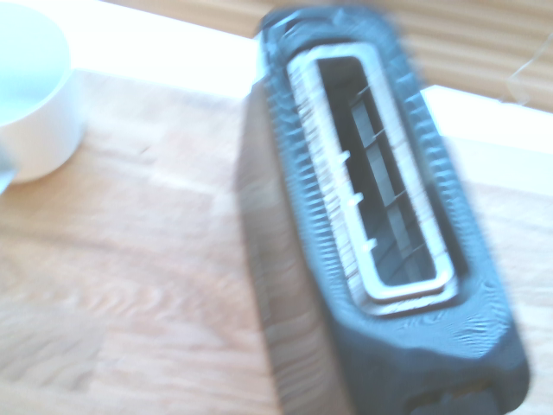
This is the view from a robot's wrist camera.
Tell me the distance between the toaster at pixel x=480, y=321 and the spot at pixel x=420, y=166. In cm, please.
7.4 cm

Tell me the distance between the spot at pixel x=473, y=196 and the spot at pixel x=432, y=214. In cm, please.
21.1 cm

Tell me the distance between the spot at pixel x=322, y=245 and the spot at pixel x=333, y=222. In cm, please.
1.2 cm

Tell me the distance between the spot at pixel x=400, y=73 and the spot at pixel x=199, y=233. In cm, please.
18.5 cm

